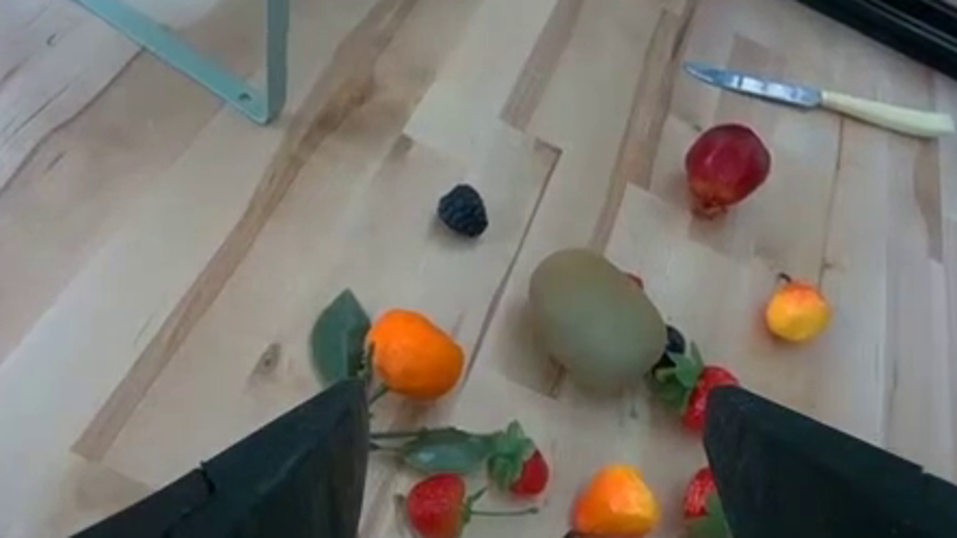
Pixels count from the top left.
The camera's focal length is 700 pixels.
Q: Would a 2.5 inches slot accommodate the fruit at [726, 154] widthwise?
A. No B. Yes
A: B
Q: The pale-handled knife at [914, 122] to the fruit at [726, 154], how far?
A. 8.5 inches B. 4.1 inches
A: A
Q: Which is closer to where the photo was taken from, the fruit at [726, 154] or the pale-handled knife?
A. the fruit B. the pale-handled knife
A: A
